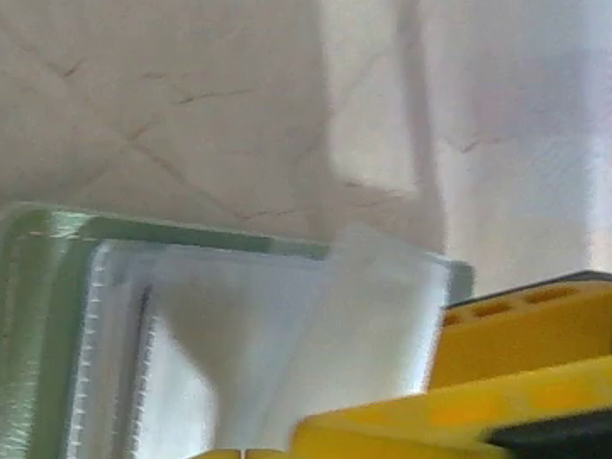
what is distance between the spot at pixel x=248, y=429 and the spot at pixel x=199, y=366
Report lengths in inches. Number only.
0.8

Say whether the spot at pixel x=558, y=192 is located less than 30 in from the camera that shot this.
Yes

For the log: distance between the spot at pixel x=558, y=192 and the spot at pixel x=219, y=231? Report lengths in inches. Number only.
8.9

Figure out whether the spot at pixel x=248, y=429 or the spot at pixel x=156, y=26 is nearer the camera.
spot at pixel x=156, y=26

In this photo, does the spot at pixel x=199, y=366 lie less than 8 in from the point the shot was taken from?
Yes

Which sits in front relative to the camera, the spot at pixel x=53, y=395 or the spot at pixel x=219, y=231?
spot at pixel x=53, y=395

